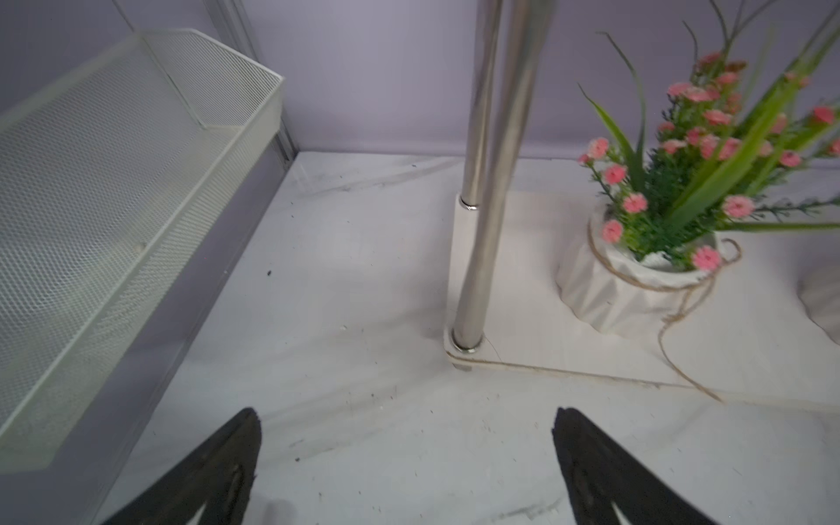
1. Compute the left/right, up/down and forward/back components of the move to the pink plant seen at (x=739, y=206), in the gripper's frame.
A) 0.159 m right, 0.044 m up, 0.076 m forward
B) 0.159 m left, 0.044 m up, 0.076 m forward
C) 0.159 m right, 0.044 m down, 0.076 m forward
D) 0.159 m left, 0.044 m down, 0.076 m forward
A
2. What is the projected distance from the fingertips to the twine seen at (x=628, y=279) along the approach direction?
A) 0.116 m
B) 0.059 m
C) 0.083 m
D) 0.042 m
A
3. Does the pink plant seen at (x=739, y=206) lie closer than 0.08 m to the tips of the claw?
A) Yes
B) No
B
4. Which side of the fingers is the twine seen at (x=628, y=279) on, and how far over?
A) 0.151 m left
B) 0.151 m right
B
